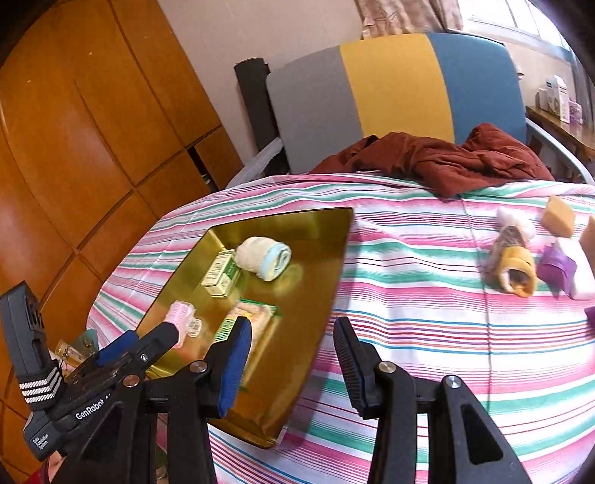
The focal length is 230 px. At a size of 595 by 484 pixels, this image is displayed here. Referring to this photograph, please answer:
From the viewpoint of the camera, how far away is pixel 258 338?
24.2 cm

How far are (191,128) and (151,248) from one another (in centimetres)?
84.9

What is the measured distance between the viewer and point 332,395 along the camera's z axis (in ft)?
0.57

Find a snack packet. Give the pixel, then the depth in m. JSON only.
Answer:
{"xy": [256, 318], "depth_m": 0.251}

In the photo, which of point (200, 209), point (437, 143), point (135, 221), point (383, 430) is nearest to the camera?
point (383, 430)

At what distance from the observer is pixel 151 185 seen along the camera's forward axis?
0.92 metres

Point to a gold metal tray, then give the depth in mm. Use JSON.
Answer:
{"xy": [316, 261], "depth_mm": 319}

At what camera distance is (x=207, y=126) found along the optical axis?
1.23m

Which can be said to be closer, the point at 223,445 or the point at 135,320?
the point at 223,445

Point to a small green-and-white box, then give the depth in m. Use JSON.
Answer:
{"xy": [222, 274], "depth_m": 0.328}

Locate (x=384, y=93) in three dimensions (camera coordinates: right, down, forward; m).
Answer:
(0.336, -0.583, 0.722)

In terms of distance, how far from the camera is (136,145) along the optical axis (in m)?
0.82

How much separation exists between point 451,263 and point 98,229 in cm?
107.0

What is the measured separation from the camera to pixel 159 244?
619 mm

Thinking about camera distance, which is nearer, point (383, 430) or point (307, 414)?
point (383, 430)

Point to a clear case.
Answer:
[180,318]

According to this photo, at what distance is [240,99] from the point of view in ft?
3.95

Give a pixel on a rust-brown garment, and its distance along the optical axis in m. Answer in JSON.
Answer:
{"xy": [441, 159], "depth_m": 0.320}

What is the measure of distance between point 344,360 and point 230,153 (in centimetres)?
153.7

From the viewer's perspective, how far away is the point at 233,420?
18.1 centimetres

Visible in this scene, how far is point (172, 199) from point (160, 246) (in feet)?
1.74

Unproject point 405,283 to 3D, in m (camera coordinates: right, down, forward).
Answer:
(0.121, 0.045, 0.238)
